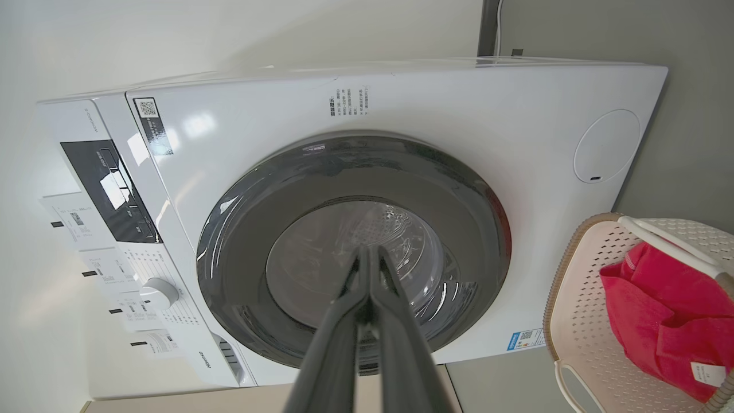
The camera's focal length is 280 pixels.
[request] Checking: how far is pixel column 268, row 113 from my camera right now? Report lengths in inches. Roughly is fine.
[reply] That's 13 in.
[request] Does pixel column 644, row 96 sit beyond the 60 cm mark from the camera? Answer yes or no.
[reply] no
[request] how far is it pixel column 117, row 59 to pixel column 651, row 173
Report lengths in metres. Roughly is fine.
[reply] roughly 1.08 m
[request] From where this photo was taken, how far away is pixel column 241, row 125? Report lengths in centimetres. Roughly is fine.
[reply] It's roughly 33 cm from the lens.
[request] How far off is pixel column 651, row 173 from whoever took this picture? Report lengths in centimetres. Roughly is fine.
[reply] Estimated at 39 cm.
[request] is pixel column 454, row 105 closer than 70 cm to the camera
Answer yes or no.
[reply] yes
